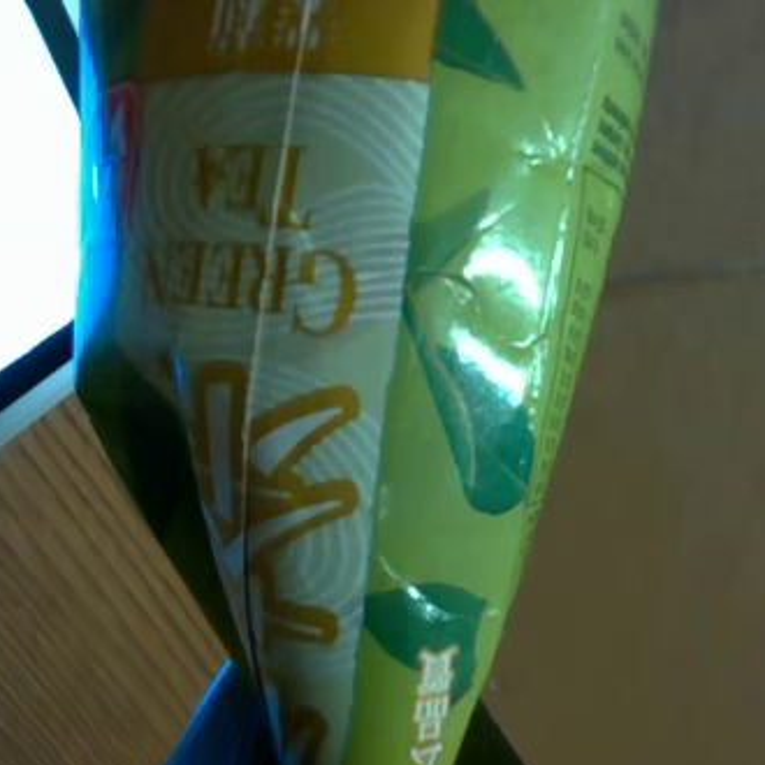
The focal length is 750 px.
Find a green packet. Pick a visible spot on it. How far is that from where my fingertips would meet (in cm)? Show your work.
Where the fingertips would meet: at (343, 690), depth ≈ 9.5 cm
Green packet: at (360, 151), depth ≈ 5.8 cm
Forward = object depth - fingertip depth = 5.8 - 9.5 = -3.7 cm
Right of the fingertips ≈ 0.1 cm
Down from the fingertips ≈ -5.5 cm
Total distance = √(forward² + right² + down²) = √((-3.7)² + 0.1² + (-5.5)²) = 6.6 cm
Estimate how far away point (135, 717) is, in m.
0.272
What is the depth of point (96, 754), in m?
0.254
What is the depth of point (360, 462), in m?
0.060
